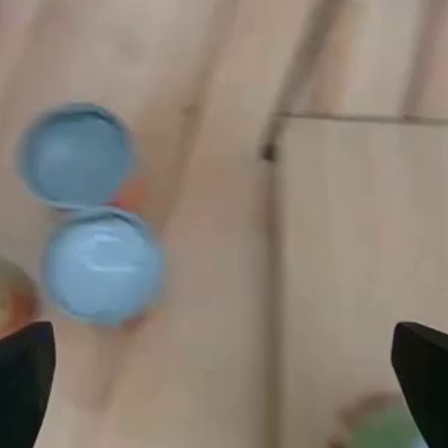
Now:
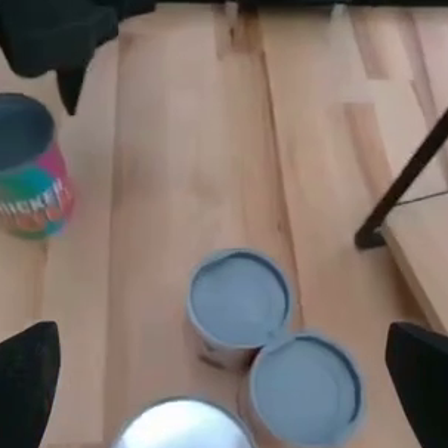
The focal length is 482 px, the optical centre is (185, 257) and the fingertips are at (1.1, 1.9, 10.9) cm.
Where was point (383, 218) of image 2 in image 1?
[281, 129]
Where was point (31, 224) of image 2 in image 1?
out of view
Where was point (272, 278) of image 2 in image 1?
[120, 148]
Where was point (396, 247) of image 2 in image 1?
[281, 169]
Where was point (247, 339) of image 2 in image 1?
[68, 198]
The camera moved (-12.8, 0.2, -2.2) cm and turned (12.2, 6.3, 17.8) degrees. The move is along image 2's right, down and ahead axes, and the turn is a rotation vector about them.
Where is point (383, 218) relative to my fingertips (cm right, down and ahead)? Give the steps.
Same point in image 1: (281, 129)
Lens distortion: small
Corrected for the turn = (281, 129) rotated by (-12.2, -6.3, -17.8) degrees = (199, 220)
Disparity in x = 199 - 383 = -184 px
Pixels from centre = 199 - 185 = 14 px
Depth = (focal length * move right - pixels from centre * move ahead) / disparity = (482 * (-12.8) - 14 * (-2.2)) / (-184) = (-6169.6 - (-30.8)) / (-184) = -6138.8 / (-184) = 33.4 cm
Right of the camera = (x - centre x) * depth / focal length = (383 - 185) * 33.4 / 482 = 13.7 cm
Down from the camera = (y - centre y) * depth / focal length = (218 - 257) * 33.4 / 482 = -2.7 cm
Offset = (right, down, depth) - fingertips = (13.7, -2.7, 33.4) - (1.1, 1.9, 10.9) = (12.6, -4.6, 22.5) cm
If I closed now, would that point be between the fingertips? no
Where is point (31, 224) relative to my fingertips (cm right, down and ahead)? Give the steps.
Same point in image 1: out of view, so can't triangulate
Depth: about 34.2 cm
Right of the camera = (x - centre x) * depth / focal length = (31 - 185) * 34.2 / 482 = -10.9 cm
Down from the camera = (y - centre y) * depth / focal length = (224 - 257) * 34.2 / 482 = -2.3 cm
Offset = (right, down, depth) - fingertips = (-10.9, -2.3, 34.2) - (1.1, 1.9, 10.9) = (-12.0, -4.2, 23.3) cm
If I closed now, would that point be between the fingertips? no
